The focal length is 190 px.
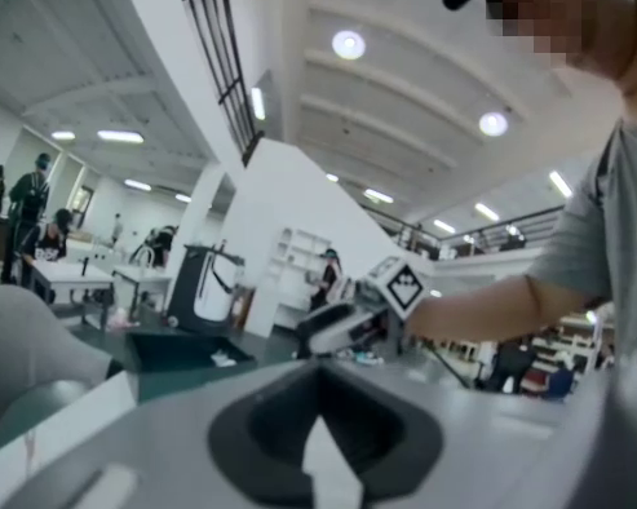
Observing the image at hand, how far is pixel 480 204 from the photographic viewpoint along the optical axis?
590.2 centimetres

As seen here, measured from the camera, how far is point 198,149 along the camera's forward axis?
2.823 meters

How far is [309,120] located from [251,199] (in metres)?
4.336

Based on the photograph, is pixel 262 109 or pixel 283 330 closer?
pixel 283 330

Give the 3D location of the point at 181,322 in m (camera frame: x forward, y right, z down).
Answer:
(1.922, -1.613, 0.781)

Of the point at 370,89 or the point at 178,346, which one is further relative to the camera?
the point at 370,89

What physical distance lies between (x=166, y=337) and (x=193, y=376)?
5.78 inches

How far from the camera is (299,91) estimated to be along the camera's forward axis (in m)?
4.690

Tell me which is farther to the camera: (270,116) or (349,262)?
(270,116)

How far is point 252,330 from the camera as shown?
2765mm

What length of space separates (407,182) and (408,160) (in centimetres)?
129.1

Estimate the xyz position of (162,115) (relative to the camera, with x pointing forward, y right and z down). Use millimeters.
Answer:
(1985, -2184, -2001)

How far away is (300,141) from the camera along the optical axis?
7.065m

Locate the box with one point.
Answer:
[167, 368]

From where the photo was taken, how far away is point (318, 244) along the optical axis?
3.607 m

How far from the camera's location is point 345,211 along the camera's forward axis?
12.505ft

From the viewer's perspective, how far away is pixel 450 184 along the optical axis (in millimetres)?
5871

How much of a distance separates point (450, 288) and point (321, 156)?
749.6 cm
